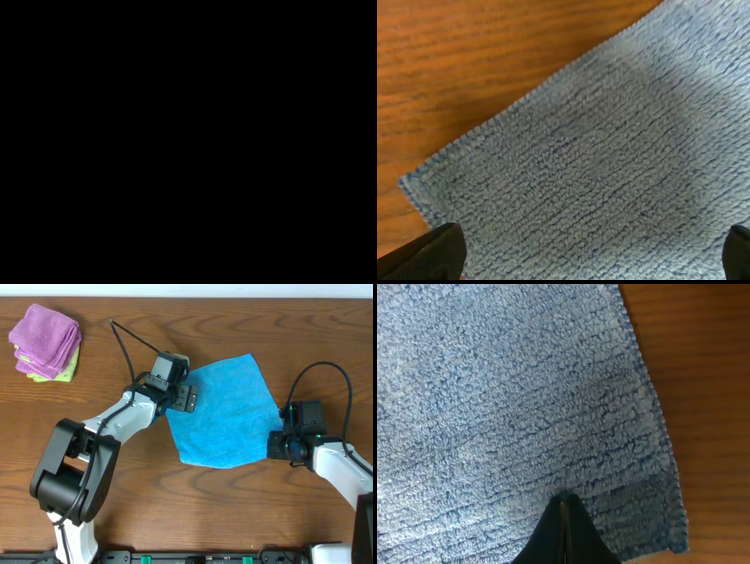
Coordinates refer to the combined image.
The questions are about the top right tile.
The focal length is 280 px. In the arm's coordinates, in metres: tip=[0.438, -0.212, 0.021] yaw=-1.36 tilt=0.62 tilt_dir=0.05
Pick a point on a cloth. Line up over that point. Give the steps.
Cloth: pixel (642, 157)
Spot straight below the gripper: (582, 226)
Error right in the image ≈ 0.027 m
Error up in the image ≈ 0.030 m
Image right, in the arm's axes = (cos(yaw), sin(yaw)) = (cos(-1.36), sin(-1.36)) = (0.209, -0.978)
Image up, in the arm's axes = (-sin(yaw), cos(yaw)) = (0.978, 0.209)
Move = error right · image right + error up · image up = 0.027 · (0.209, -0.978) + 0.030 · (0.978, 0.209) = (0.035, -0.020) m
New position = tip + move = (0.438, -0.212) + (0.035, -0.020) = (0.473, -0.232) m
Distance to move = √(0.035² + (-0.020)²) = 0.040 m
Lined up before the move (within 0.02 m)? 0.040 ≥ 0.02, so no
